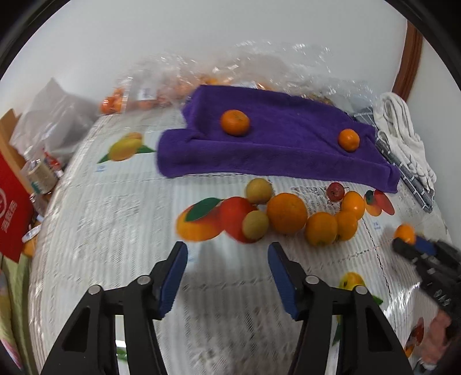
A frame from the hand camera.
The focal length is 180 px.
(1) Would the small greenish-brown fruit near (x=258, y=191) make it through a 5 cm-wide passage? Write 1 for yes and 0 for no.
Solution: 1
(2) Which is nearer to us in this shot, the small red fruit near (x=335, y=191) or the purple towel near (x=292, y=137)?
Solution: small red fruit
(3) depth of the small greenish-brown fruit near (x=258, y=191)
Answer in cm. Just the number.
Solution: 17.0
